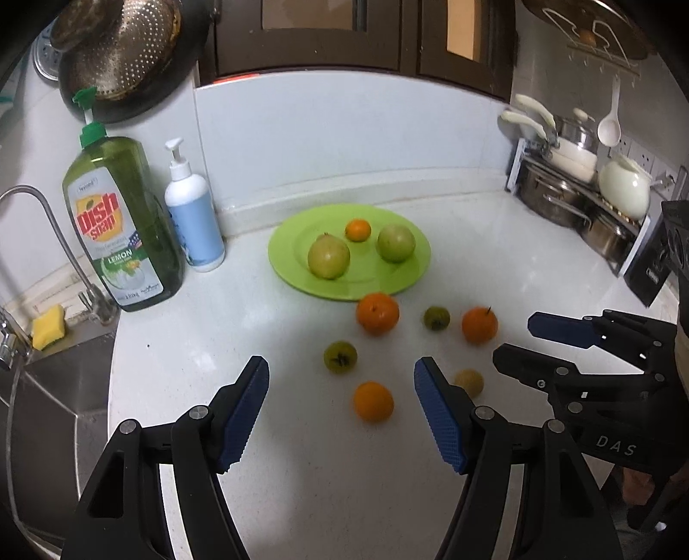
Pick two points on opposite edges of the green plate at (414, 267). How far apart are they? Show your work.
True size ≈ 21.8 cm
Edge pixels: (267, 247), (430, 258)
Size in the image = √((430 − 267)² + (258 − 247)²) = 163 px
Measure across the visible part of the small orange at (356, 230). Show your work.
True size ≈ 3.7 cm
Edge pixels: (345, 230), (371, 230)
Size in the image = 371 − 345 = 26 px
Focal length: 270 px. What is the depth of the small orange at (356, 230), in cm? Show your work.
Distance = focal length × true size / size in the image = 270 × 3.7 / 26 = 38.4 cm
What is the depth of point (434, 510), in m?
0.14
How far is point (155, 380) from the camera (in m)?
0.22
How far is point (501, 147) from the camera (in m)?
0.52
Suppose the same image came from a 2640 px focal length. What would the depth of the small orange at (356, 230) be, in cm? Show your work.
Distance = focal length × true size / size in the image = 2640 × 3.7 / 26 = 375.7 cm
